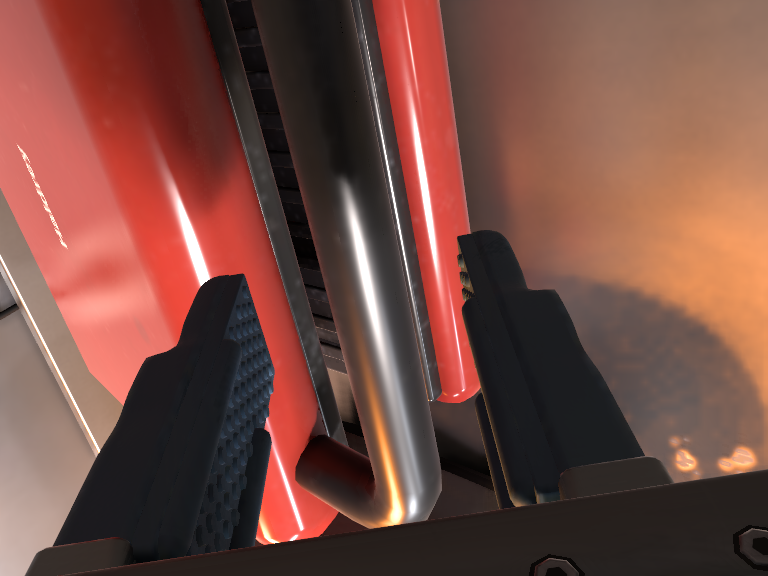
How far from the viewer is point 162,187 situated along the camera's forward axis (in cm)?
19.4

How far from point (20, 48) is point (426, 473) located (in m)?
0.181

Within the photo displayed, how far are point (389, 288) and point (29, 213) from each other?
0.228 meters

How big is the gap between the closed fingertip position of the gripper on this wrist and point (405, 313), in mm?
30

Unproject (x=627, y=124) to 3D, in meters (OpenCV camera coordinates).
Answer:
(0.094, -0.063, 0.258)

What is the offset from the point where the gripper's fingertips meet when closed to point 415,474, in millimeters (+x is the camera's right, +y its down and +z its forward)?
(15, 52, 48)

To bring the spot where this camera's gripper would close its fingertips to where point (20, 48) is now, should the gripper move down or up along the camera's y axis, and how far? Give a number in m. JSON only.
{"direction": "up", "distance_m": 0.078}

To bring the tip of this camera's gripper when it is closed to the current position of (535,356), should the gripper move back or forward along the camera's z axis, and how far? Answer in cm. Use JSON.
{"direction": "back", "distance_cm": 5.2}

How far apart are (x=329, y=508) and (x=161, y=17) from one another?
192 mm

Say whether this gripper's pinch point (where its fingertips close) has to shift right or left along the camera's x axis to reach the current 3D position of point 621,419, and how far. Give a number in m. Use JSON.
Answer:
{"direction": "right", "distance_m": 0.036}

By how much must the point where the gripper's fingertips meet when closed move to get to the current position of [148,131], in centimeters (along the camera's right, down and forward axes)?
(-6.1, -4.8, 3.4)

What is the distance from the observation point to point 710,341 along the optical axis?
0.280 meters

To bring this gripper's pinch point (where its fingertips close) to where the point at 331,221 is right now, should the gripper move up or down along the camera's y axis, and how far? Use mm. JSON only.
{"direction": "up", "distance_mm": 21}

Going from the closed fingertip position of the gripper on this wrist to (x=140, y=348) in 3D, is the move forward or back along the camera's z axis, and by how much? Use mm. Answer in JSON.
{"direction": "forward", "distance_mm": 115}

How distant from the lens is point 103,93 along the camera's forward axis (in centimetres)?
18.1

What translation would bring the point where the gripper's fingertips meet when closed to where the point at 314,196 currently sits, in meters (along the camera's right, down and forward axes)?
(-0.012, -0.026, 0.007)

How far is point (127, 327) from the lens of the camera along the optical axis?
0.882 ft

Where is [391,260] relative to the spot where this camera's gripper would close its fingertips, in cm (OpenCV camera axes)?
(0.7, -1.1, 1.8)

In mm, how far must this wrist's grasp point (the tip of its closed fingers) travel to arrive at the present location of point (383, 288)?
20

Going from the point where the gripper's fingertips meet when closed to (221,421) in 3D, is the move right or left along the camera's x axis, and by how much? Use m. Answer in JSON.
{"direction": "left", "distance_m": 0.021}
